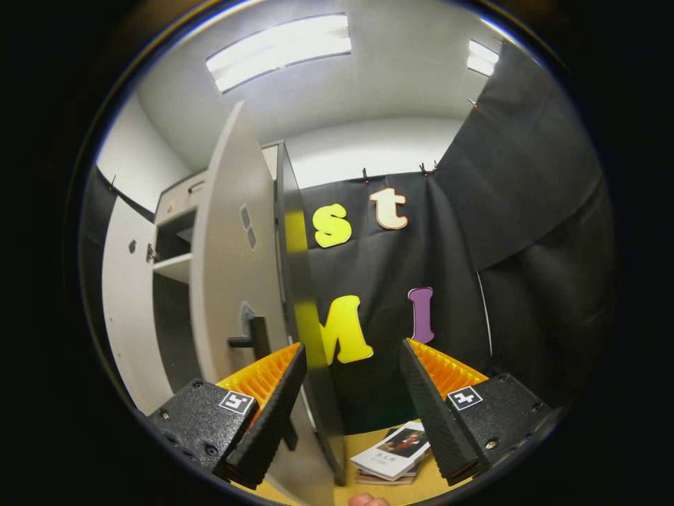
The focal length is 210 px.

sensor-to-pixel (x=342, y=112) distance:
59.2in
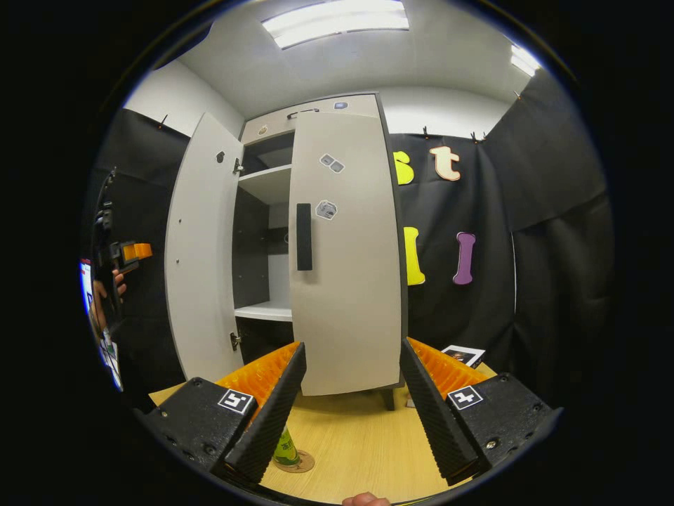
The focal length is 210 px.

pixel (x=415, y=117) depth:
43.3in
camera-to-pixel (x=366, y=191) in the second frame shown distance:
18.0in
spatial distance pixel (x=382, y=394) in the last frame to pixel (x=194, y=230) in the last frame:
29.7in
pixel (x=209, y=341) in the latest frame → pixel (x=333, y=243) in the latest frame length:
18.5in
